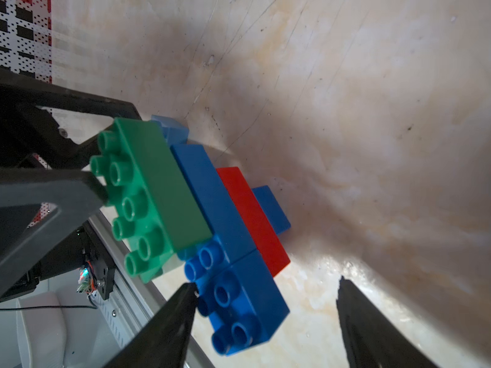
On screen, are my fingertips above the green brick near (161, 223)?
No.

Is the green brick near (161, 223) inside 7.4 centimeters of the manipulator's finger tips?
Yes.

